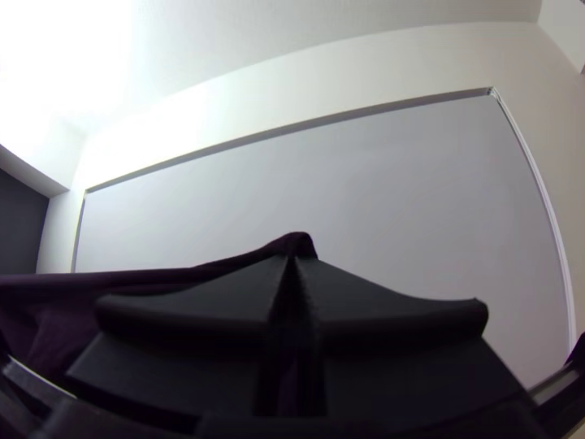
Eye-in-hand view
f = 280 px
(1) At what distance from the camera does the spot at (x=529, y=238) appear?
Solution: 57.2 centimetres.
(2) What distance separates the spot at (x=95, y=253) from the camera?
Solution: 98.9 centimetres.
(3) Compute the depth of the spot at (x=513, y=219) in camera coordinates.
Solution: 60.2 centimetres.
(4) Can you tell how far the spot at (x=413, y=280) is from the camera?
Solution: 65.2 centimetres.
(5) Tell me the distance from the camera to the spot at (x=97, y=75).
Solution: 102.6 centimetres.
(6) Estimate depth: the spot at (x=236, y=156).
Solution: 91.3 centimetres.
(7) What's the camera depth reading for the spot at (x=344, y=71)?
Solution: 89.3 centimetres.
